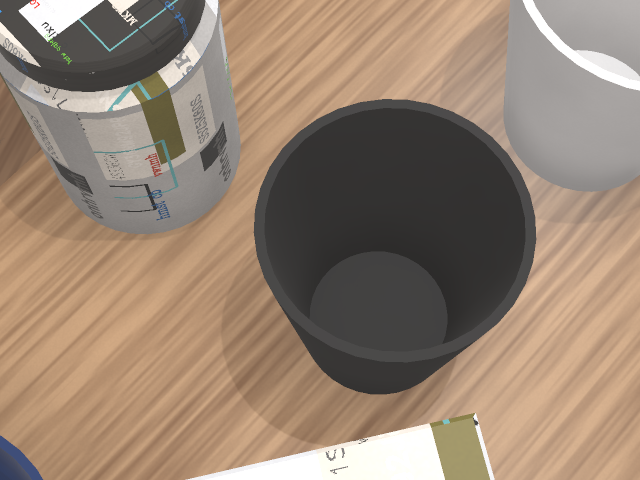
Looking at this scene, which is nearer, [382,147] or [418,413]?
[382,147]

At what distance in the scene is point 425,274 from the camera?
39.7 centimetres

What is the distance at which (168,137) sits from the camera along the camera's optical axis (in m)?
0.34

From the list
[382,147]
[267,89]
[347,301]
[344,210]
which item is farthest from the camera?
[267,89]

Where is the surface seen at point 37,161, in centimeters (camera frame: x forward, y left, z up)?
(41.7, 10.9, 3.0)

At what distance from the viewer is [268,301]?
0.40 m

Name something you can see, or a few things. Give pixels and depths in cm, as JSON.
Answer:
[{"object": "cup", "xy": [393, 239], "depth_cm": 39.0}]

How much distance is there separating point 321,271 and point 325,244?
1.6 centimetres

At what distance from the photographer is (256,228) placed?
0.30 m

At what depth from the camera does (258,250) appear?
0.994 feet

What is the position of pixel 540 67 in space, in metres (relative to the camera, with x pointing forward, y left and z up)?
(0.338, -0.069, 0.054)

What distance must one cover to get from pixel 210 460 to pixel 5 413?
7.5cm

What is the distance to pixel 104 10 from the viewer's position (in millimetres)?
297

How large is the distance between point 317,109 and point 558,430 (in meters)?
0.15

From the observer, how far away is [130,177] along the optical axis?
0.35 metres

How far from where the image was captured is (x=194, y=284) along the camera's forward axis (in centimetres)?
40.0

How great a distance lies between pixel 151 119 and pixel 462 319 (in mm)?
125

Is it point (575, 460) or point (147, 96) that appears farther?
point (575, 460)
